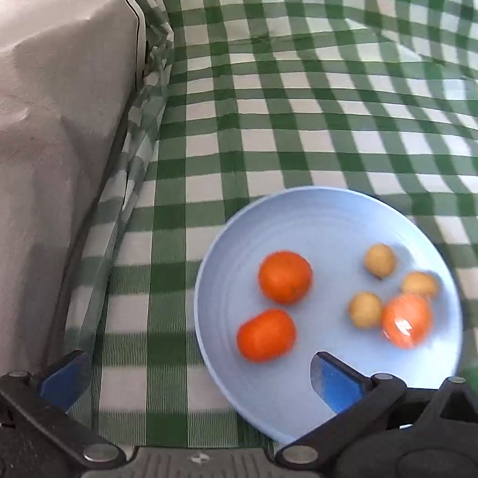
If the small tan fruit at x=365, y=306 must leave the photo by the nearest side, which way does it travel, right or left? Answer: right
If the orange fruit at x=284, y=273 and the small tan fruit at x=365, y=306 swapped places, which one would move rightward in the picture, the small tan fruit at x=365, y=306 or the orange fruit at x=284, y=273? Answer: the orange fruit
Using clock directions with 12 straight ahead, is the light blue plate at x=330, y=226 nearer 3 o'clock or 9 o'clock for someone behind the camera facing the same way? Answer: 3 o'clock
